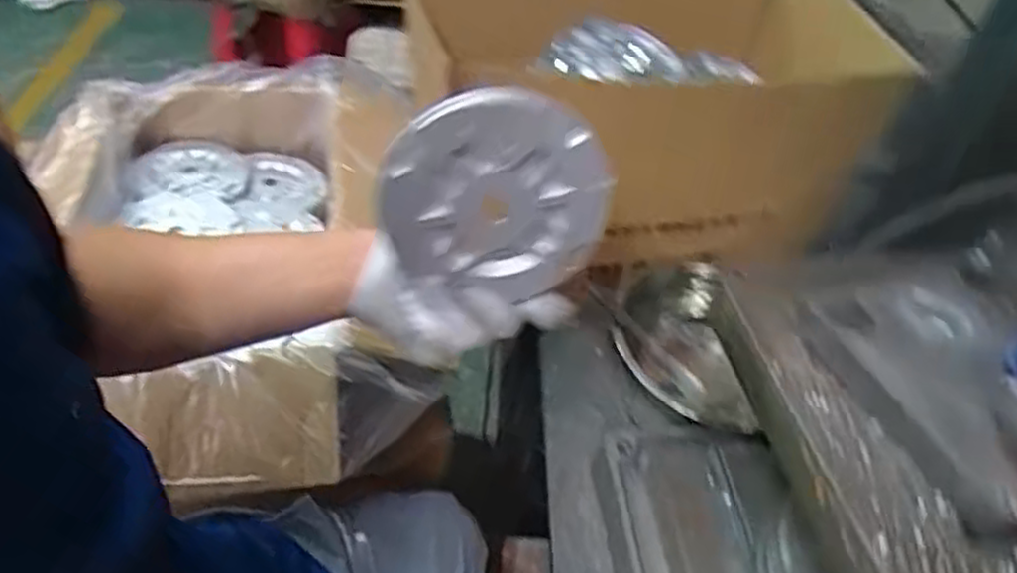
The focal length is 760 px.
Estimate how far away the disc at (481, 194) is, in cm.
45.2
